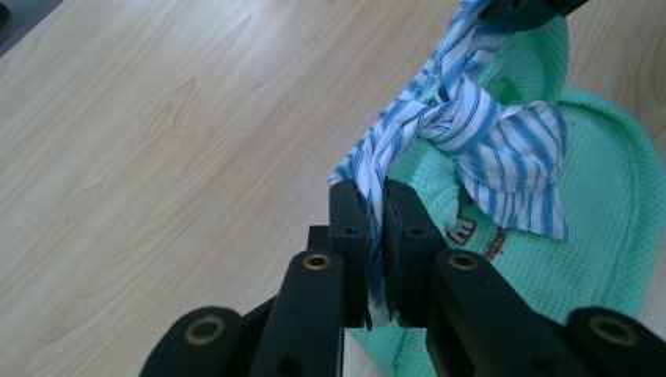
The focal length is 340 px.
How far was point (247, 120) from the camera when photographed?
231 mm

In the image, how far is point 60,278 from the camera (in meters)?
0.21

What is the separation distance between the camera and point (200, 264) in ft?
0.65

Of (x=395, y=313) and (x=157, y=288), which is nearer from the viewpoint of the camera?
(x=395, y=313)

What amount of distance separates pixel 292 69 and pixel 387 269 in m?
0.19

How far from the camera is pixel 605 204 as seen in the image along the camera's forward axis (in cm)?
17.2

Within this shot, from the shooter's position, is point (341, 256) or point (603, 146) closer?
point (341, 256)

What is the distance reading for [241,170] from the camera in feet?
0.71

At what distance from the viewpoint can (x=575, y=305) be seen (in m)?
0.16

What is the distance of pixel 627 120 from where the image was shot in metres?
0.18

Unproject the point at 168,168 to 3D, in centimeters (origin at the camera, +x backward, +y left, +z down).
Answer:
(-22.6, 10.8, -1.3)

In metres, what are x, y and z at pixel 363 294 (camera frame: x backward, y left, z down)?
(-0.077, -0.007, 0.024)

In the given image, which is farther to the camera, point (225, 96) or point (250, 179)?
point (225, 96)

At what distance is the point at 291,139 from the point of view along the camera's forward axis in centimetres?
22.0

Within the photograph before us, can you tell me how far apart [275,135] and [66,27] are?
23.7cm

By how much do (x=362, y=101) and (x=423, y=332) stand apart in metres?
0.14

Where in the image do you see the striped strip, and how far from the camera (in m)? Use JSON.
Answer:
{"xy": [472, 126], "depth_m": 0.095}

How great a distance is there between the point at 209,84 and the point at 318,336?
0.23 m
